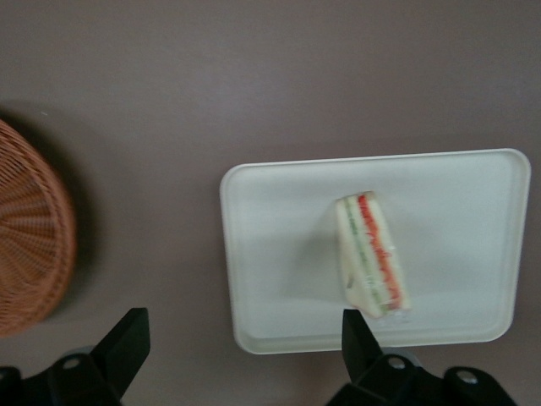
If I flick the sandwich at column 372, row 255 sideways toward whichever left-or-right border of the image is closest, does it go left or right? right
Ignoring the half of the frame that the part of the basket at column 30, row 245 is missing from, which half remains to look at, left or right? left
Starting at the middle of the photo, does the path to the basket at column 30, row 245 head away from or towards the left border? towards
